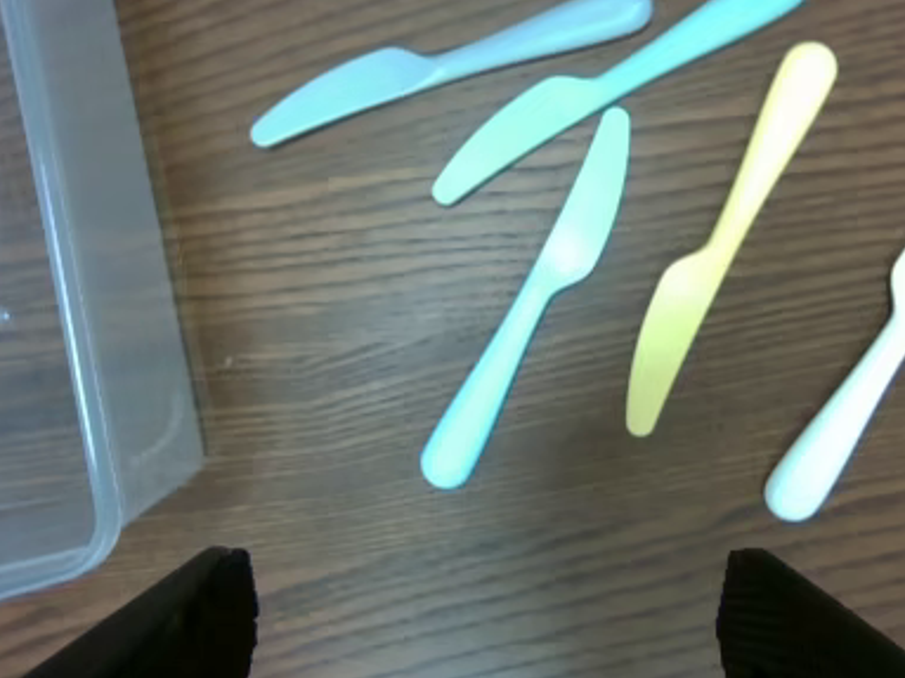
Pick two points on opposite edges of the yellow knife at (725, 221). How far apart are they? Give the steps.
Actual size ≈ 16.7 cm
Edge pixels: (627, 411), (818, 44)
Size in pixels = √((818 − 627)² + (411 − 44)²) = 414 px
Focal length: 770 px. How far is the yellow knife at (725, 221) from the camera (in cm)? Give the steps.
Depth = focal length × actual size / size in pixels = 770 × 16.7 / 414 = 31.1 cm
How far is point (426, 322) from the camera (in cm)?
32.7
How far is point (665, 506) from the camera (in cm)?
32.0
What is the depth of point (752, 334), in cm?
31.6
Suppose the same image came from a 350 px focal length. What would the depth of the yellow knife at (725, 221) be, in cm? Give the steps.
Depth = focal length × actual size / size in pixels = 350 × 16.7 / 414 = 14.1 cm
